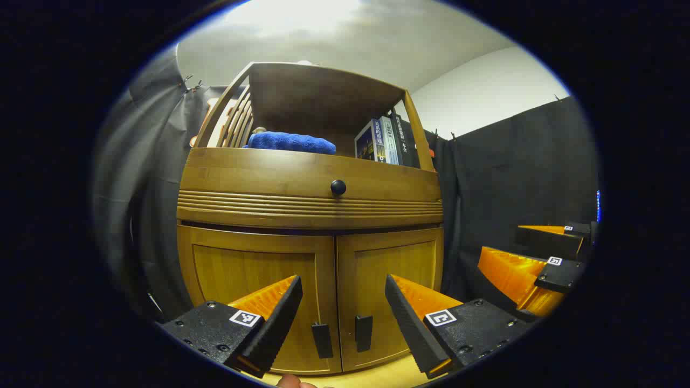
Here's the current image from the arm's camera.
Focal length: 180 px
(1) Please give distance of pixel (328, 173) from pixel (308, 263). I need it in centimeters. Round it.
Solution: 18 cm
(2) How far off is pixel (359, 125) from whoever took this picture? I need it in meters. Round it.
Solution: 0.69 m
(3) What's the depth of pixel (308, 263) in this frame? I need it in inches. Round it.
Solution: 10 in
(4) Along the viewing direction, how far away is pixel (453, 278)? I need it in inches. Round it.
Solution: 32 in
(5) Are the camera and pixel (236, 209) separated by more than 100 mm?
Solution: Yes
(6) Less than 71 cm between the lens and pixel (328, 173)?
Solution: Yes
